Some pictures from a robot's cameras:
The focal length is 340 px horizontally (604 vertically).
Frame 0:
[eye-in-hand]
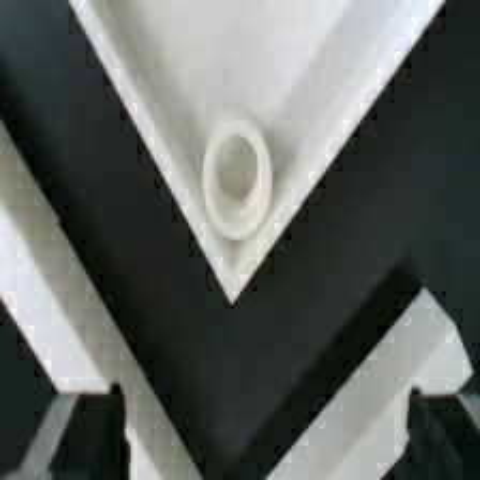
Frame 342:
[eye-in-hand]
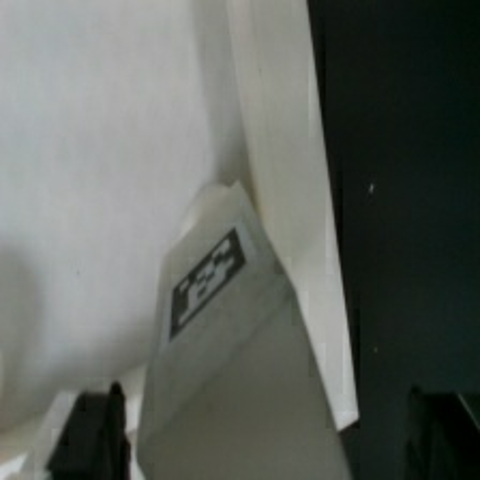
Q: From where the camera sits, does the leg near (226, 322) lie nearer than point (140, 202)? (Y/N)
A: Y
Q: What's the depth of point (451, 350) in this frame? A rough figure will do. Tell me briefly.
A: About 170 mm from the camera.
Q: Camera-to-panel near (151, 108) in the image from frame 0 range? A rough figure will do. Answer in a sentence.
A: I'd say 162 mm.
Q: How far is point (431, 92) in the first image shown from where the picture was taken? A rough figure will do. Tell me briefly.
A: Approximately 185 mm.
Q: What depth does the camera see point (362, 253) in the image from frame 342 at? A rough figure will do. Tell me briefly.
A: Estimated at 163 mm.
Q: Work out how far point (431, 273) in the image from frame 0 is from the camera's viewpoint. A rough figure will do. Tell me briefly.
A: Somewhere near 203 mm.
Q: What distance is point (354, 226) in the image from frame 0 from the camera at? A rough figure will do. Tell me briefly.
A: Roughly 196 mm.
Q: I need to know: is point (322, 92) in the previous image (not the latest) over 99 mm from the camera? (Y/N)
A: Y
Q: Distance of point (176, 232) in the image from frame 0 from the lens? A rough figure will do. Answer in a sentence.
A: It's 193 mm away.
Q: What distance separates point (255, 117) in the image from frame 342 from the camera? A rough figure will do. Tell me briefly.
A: Approximately 127 mm.
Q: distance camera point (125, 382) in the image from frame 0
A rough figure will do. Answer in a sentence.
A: Point (125, 382) in the image from frame 0 sits about 187 mm away.
